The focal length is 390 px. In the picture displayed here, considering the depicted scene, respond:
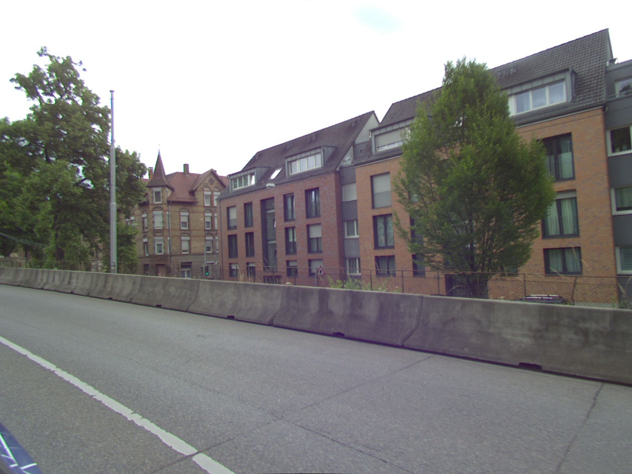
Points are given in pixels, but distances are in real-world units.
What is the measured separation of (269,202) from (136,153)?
45.2 feet

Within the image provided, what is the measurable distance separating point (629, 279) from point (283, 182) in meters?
23.9

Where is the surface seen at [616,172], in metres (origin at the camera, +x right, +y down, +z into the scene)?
(14.19, -2.97, 18.90)

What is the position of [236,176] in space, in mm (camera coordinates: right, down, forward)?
(-7978, -5923, 39503)

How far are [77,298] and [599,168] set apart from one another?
874 inches

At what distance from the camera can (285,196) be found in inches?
1333

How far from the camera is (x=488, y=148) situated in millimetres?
10787

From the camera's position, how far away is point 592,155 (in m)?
18.9

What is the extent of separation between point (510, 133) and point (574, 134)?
13.0m

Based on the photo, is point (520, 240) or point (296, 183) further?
point (296, 183)

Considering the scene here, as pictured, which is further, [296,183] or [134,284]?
[296,183]

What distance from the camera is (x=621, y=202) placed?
19.0m

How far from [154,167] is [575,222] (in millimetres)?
46330

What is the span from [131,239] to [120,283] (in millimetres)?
13861

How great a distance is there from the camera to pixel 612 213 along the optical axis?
18.7 meters

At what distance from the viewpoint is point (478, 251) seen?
10037 millimetres

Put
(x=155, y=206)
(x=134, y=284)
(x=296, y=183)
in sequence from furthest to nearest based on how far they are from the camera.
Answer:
1. (x=155, y=206)
2. (x=296, y=183)
3. (x=134, y=284)

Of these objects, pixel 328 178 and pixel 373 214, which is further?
pixel 328 178

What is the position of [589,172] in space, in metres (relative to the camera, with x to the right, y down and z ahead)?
(12.98, -2.97, 18.96)

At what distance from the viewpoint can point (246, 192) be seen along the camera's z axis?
37042 millimetres

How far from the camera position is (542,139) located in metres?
9.34

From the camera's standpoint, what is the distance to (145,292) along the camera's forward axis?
1128cm

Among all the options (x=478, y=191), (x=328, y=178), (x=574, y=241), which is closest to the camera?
(x=478, y=191)
